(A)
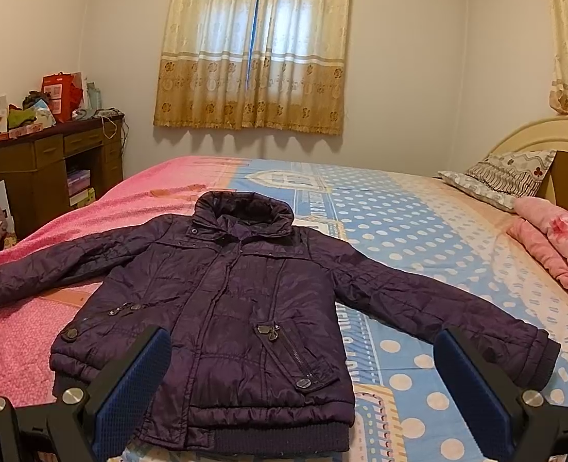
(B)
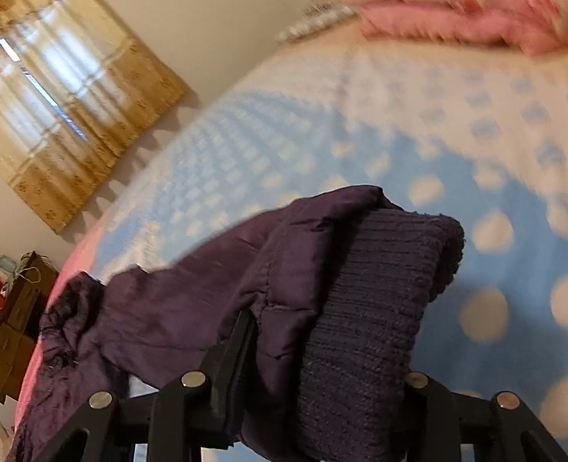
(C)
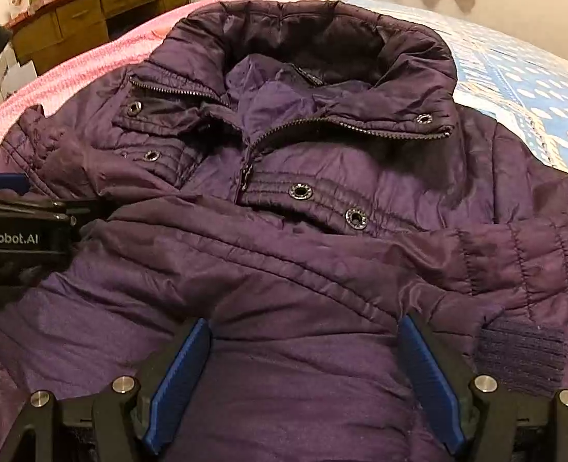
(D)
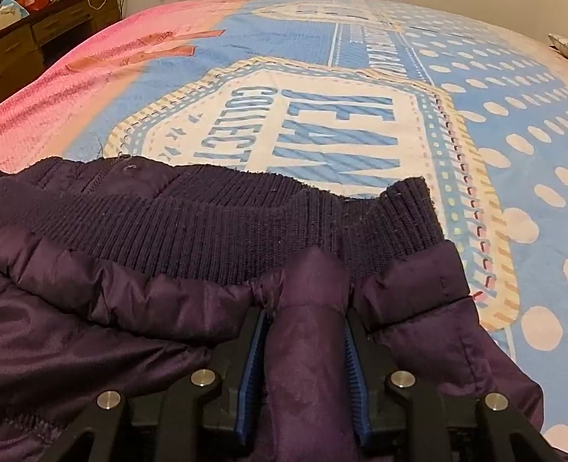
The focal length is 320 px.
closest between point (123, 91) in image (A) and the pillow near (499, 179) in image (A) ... pillow near (499, 179) in image (A)
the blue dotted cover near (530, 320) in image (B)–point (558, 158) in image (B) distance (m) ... 0.15
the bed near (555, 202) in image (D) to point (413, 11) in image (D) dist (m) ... 0.80
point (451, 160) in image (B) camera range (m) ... 0.27
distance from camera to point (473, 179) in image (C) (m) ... 0.16
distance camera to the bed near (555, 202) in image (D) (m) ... 0.18
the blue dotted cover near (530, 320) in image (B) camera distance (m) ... 0.14
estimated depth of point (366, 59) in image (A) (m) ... 2.13
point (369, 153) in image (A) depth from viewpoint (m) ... 2.40
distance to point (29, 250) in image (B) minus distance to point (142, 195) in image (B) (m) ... 1.03
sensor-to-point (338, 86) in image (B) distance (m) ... 0.57
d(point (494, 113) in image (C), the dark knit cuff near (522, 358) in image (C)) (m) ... 0.28
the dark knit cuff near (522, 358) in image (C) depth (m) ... 0.08
